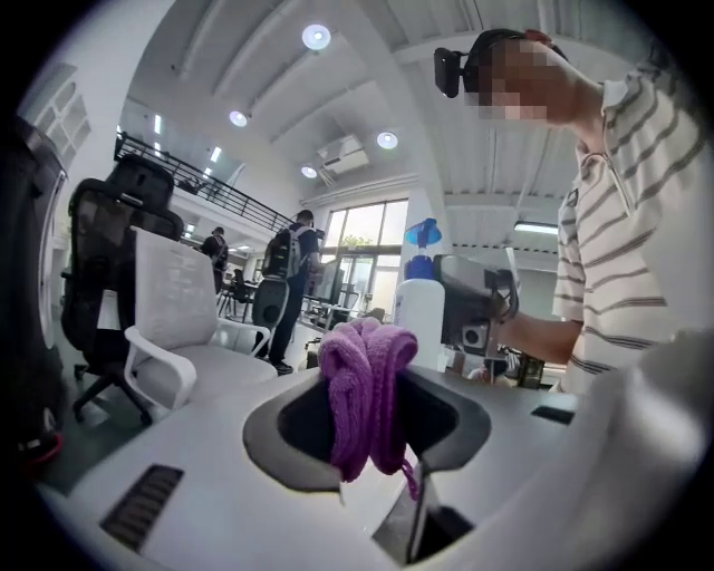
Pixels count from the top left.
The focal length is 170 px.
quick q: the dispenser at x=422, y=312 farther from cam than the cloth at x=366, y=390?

Yes

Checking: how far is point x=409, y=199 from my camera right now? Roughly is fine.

4.50 m

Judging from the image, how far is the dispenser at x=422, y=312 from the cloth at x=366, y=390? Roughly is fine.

0.08 m

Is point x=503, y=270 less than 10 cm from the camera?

No

